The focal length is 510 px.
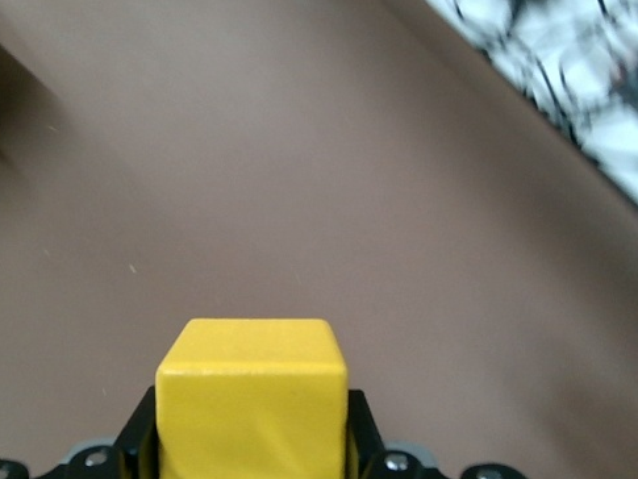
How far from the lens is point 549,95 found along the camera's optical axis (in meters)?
0.544

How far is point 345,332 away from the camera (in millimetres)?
585

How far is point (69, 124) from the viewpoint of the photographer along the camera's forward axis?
572 millimetres

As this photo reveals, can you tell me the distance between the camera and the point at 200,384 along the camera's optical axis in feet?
0.428

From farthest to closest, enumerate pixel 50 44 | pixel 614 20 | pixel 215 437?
pixel 50 44
pixel 614 20
pixel 215 437

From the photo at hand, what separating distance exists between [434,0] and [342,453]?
54.2 cm

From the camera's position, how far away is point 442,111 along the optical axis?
58.4 centimetres

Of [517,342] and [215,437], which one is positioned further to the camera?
[517,342]

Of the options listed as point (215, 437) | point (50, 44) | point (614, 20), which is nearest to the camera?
point (215, 437)

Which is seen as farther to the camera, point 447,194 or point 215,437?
point 447,194

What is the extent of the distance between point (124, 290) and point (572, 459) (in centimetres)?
54.9

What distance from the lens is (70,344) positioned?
0.577 metres

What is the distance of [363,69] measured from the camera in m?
0.581

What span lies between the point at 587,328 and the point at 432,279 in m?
0.185

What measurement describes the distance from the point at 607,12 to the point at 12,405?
2.511ft

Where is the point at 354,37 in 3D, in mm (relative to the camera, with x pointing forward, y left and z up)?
(580, -40, 231)

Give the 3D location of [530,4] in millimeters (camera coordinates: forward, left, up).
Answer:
(510, -211, 234)

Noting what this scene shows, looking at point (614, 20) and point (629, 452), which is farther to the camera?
point (629, 452)

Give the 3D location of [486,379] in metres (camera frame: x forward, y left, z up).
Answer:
(0.591, -0.190, -0.159)

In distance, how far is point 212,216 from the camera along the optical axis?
57.9cm

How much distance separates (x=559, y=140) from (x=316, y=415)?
55.6 centimetres

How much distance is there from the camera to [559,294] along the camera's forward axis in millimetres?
591

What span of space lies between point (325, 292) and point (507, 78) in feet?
1.024
